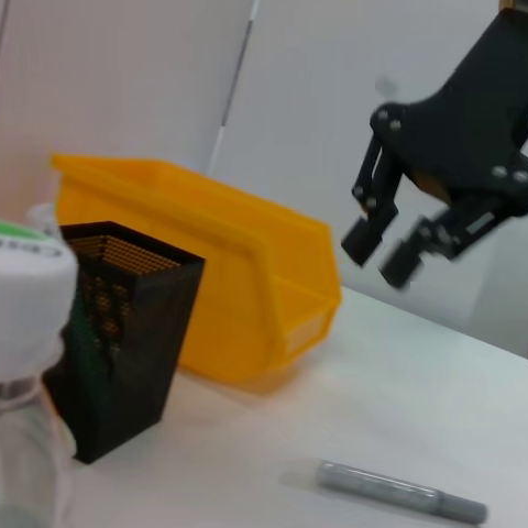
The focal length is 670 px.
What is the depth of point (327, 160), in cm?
87.2
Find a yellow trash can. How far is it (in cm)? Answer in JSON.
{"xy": [267, 303], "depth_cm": 45.9}
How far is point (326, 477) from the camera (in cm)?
40.1
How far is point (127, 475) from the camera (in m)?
0.36
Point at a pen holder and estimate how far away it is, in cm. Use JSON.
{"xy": [109, 384], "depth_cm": 34.7}
